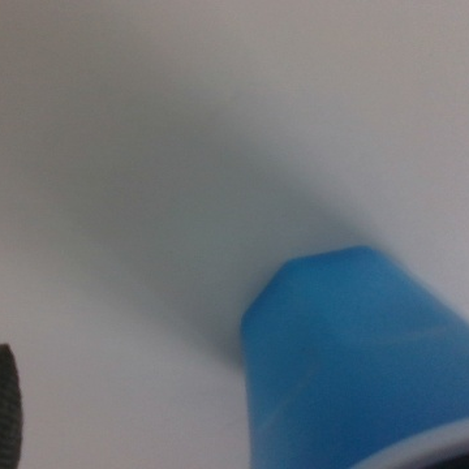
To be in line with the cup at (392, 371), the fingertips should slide 1.4 in to the right.
